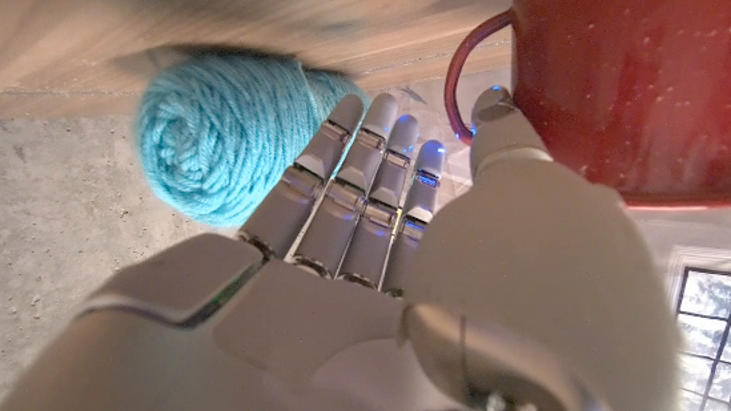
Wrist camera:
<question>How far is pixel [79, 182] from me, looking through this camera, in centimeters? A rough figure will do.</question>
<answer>41 centimeters.</answer>
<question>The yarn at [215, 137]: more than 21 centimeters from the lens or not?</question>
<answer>No.</answer>
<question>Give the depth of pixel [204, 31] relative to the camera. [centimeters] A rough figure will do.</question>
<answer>14 centimeters.</answer>
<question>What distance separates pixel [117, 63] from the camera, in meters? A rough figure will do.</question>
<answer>0.18 meters.</answer>
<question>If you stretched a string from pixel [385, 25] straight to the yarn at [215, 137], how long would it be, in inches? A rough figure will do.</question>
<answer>4 inches.</answer>
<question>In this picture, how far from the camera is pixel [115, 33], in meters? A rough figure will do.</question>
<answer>0.13 meters.</answer>
